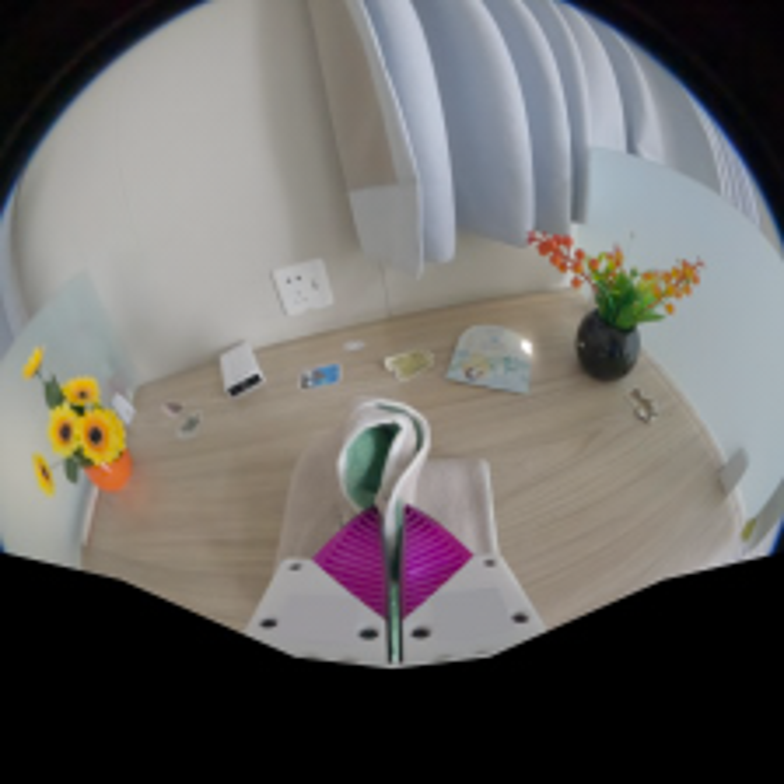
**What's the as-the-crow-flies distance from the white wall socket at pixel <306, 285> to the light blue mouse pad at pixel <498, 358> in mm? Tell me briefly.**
I get 328 mm.

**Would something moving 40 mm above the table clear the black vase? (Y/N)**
N

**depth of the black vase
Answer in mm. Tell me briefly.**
Somewhere near 331 mm.

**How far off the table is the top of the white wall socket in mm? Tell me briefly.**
It reaches 131 mm.

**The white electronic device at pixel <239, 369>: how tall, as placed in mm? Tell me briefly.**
I'd say 29 mm.

